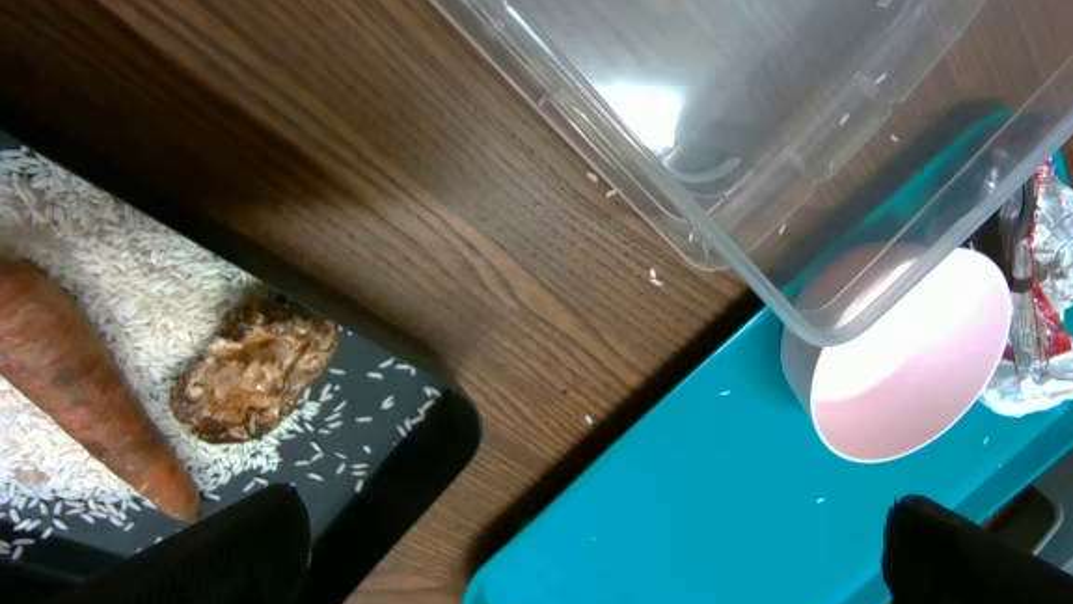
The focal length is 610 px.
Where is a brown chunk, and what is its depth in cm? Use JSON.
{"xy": [267, 356], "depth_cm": 21.8}
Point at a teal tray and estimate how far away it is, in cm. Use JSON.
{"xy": [710, 535], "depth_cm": 37.6}
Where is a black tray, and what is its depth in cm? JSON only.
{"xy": [362, 522], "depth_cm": 27.5}
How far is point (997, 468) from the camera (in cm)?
45.2
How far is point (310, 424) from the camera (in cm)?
25.8
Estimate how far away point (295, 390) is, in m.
0.227
